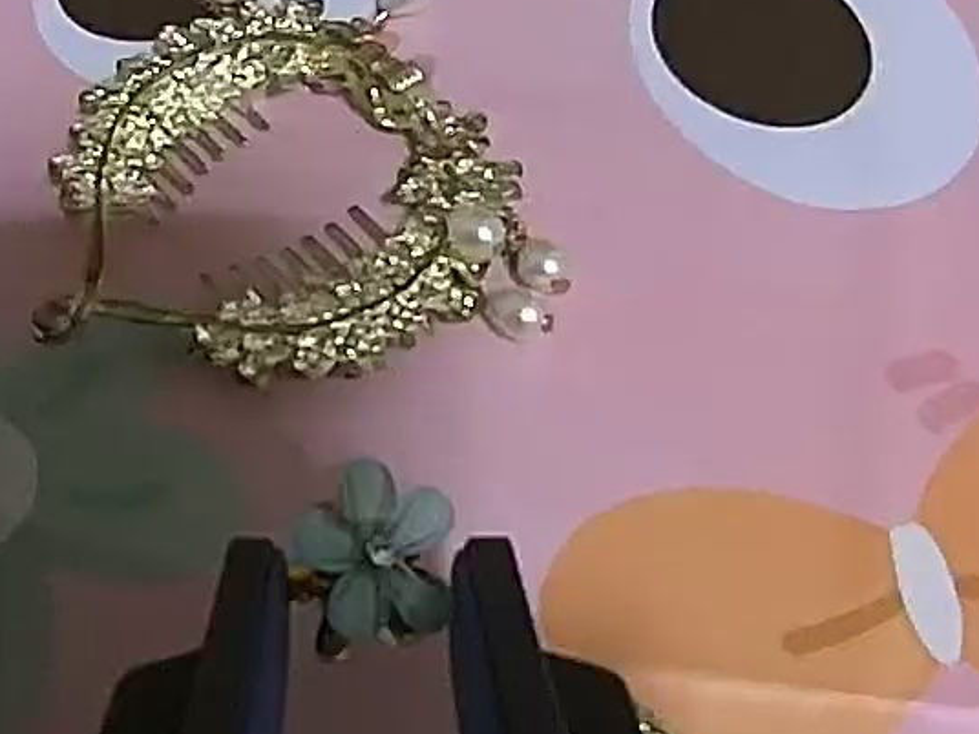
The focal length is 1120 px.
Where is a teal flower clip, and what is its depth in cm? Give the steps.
Location: (373, 550)
Edges: (356, 460), (388, 643)
Span in the image = sqrt((388 - 356)**2 + (643 - 460)**2) = 186 px
Physical span ~ 2.2 cm
Depth = focal length * physical span / span in the image = 1120 * 2.2 / 186 = 13.2 cm
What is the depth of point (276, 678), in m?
0.10
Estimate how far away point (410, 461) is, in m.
0.15
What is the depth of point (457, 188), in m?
0.17
